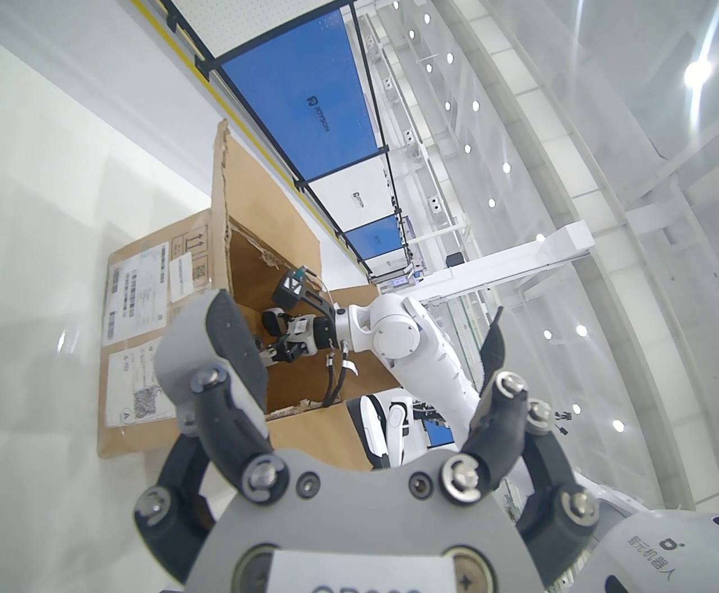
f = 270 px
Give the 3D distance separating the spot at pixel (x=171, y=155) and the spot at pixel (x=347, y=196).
I get 2.41 meters.

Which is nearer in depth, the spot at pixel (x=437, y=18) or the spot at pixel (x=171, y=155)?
The spot at pixel (x=171, y=155) is closer.

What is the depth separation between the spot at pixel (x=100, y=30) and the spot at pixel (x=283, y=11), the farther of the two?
That's about 0.55 meters.

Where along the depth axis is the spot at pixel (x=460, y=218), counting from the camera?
Maybe 6.47 meters.

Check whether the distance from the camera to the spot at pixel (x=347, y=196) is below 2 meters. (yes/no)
no

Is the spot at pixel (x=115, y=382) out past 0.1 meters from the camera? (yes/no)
yes

